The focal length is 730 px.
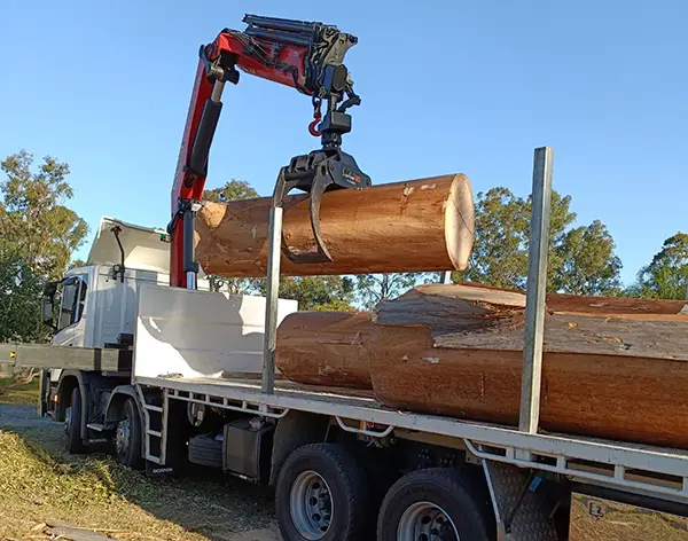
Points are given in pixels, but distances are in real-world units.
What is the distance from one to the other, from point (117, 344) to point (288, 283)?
672 inches

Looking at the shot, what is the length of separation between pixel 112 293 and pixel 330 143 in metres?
4.69

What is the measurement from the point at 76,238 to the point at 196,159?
23.3 meters

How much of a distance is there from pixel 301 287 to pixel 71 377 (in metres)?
17.1

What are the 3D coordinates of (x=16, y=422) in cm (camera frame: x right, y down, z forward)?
(-580, 269, 1286)

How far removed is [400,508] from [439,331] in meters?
1.14

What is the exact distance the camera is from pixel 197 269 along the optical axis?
8328 millimetres

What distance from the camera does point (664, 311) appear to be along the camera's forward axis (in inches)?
173

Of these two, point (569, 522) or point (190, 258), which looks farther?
point (190, 258)

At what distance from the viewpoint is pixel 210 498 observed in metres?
7.18

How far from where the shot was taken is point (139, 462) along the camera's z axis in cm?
810

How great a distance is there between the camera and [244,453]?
632cm

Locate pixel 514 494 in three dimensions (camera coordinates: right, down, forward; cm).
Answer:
(96, 126, 408)

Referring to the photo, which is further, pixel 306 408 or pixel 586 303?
pixel 306 408

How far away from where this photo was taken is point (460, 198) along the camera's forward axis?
536cm

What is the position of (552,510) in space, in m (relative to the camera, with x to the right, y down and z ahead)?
(1.20, 1.39, 4.19)

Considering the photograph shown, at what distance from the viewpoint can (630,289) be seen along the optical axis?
20.7 m

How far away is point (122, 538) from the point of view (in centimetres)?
568

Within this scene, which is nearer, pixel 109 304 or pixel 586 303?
pixel 586 303

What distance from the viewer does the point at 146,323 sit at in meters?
7.93

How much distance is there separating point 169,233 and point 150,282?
135 cm

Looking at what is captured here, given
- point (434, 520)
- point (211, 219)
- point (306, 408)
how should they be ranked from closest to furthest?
point (434, 520) → point (306, 408) → point (211, 219)

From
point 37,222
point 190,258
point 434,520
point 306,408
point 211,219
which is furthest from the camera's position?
point 37,222
